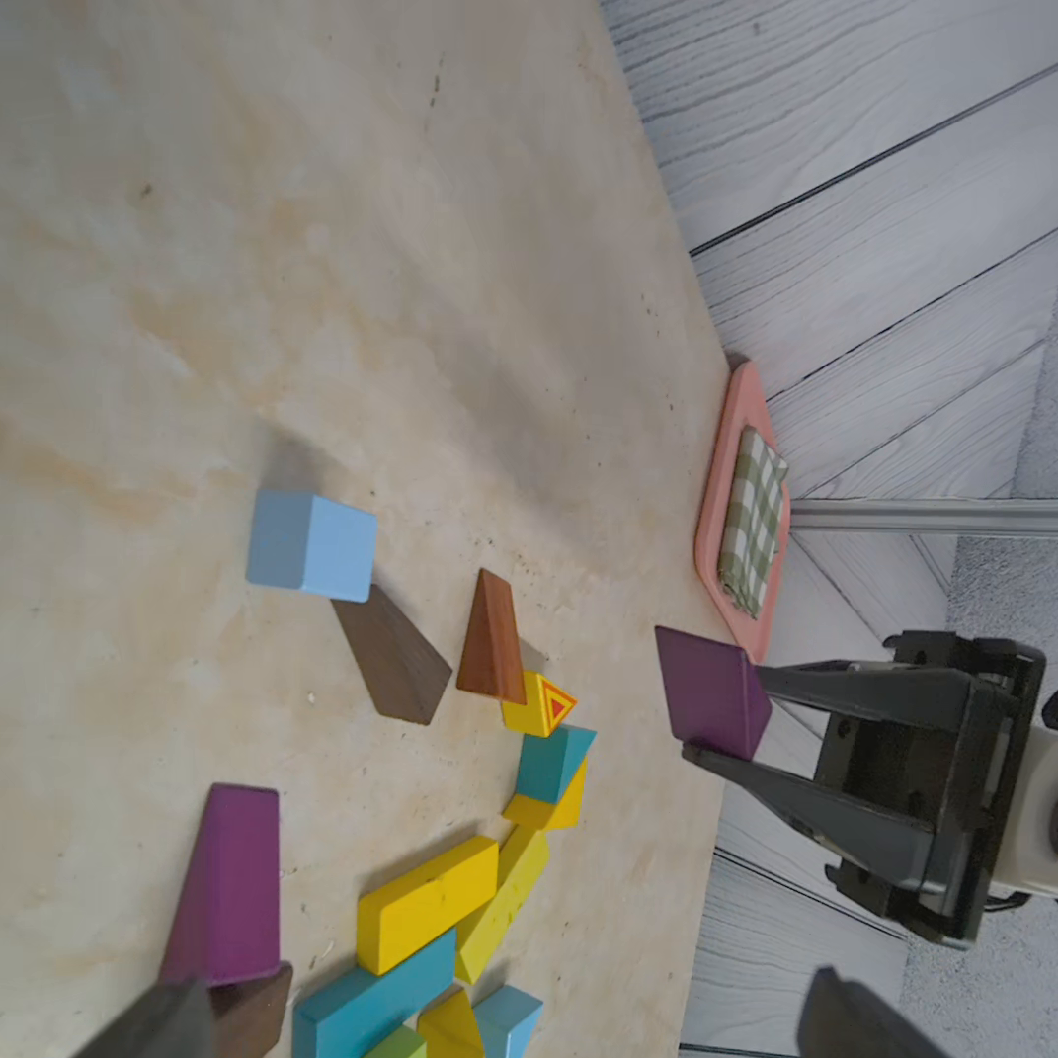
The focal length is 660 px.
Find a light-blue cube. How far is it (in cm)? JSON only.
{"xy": [310, 547], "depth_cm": 21.6}
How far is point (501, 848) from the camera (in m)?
0.39
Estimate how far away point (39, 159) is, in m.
0.17
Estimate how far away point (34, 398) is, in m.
0.17
